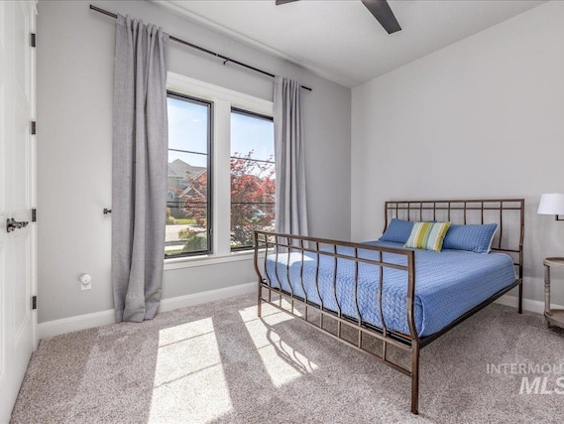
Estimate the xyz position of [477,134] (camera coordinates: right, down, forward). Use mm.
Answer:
(2179, -861, 3022)

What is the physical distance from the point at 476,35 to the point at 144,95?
3530 mm

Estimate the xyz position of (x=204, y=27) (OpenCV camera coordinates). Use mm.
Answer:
(-798, -1917, 2923)

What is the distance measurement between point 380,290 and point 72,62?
9.30 ft

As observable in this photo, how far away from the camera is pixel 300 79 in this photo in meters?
3.74

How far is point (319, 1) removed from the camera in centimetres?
258

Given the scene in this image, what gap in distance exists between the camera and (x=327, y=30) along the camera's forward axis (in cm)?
298

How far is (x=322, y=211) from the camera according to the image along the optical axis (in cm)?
399

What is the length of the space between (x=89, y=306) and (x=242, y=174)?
6.30 feet

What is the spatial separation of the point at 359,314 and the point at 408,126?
2.94m

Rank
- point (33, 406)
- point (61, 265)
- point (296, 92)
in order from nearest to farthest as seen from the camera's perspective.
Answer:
point (33, 406) → point (61, 265) → point (296, 92)

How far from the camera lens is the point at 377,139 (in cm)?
401

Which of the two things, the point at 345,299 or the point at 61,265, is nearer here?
the point at 345,299

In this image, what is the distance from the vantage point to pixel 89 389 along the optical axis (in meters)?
1.56

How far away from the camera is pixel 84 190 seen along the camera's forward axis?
2.34m

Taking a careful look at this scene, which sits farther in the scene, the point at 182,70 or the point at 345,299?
the point at 182,70

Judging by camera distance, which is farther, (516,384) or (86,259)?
(86,259)

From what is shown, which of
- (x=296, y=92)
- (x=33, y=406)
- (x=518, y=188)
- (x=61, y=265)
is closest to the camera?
(x=33, y=406)

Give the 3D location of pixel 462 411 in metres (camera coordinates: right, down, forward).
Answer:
(0.88, 0.97, 1.33)

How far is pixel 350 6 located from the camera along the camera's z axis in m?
2.61

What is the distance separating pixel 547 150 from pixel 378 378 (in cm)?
269

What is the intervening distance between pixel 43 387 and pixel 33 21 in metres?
2.37

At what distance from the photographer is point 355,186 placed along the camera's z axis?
4.31m
